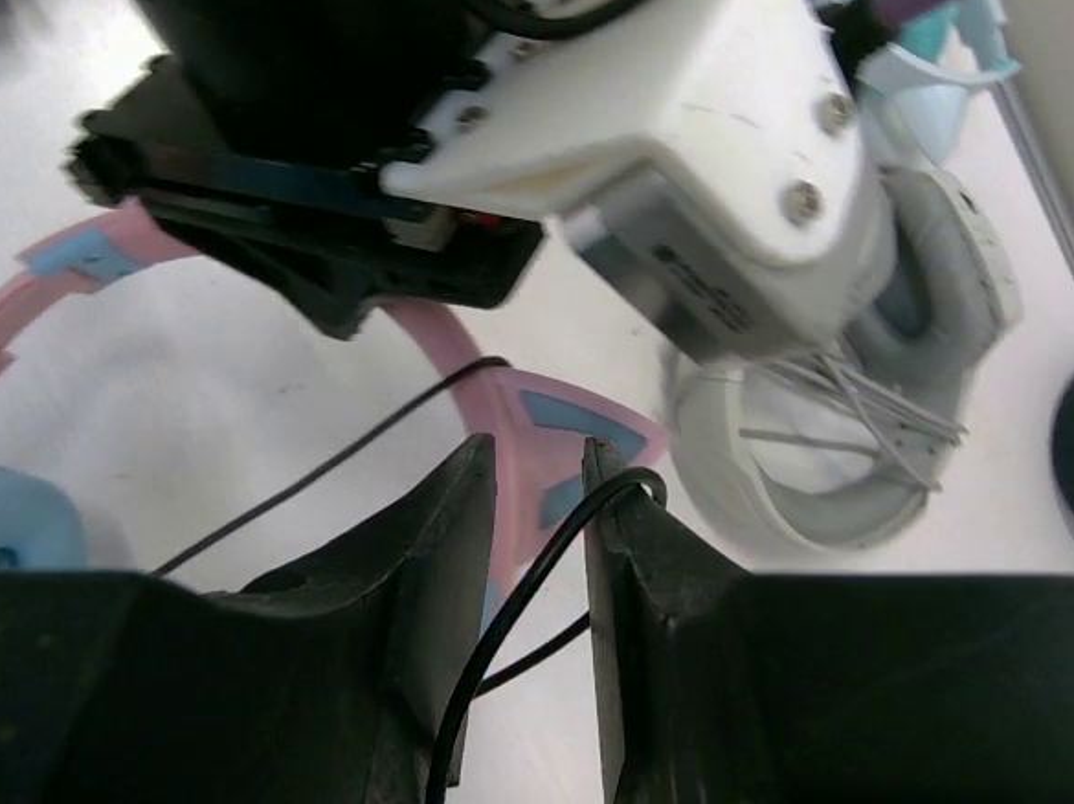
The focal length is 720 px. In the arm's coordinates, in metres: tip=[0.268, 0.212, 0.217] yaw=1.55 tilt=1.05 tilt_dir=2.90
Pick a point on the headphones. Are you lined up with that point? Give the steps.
Headphones: at (21, 524)
Where the gripper would land, going straight down: (402, 455)
Gap right in the picture ≈ -0.122 m
Gap up in the picture ≈ -0.022 m
Picture right, in the arm's axes = (cos(yaw), sin(yaw)) = (cos(1.55), sin(1.55)) = (0.021, 1.000)
Picture up, in the arm's axes = (-sin(yaw), cos(yaw)) = (-1.000, 0.021)
Move = gap right × picture right + gap up × picture up = -0.122 × (0.021, 1.000) + (-0.022) × (-1.000, 0.021) = (0.019, -0.122) m
New position = tip + move = (0.268, 0.212) + (0.019, -0.122) = (0.287, 0.090) m
Length of the move = √(0.019² + (-0.122)²) = 0.123 m
Lined up (within 0.02 m)? 0.123 ≥ 0.02, so no
